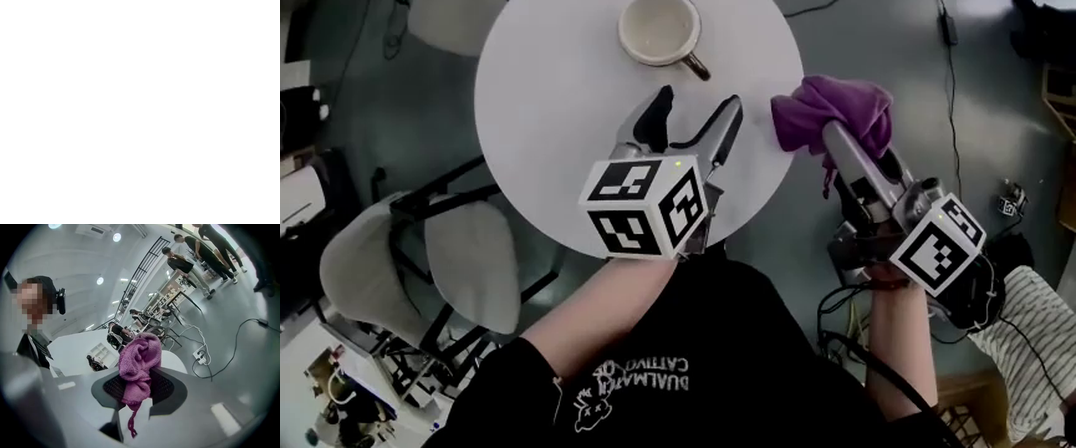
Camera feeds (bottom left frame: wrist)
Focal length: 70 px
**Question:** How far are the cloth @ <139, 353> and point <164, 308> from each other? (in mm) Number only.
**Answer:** 4134

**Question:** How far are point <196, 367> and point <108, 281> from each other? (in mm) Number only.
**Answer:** 5878

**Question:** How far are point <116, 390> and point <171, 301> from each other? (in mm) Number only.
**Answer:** 1893

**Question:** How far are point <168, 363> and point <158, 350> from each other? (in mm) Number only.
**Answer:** 219

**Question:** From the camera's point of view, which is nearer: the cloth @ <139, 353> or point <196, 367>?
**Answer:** cloth @ <139, 353>

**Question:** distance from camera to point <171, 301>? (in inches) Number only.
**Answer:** 59.1

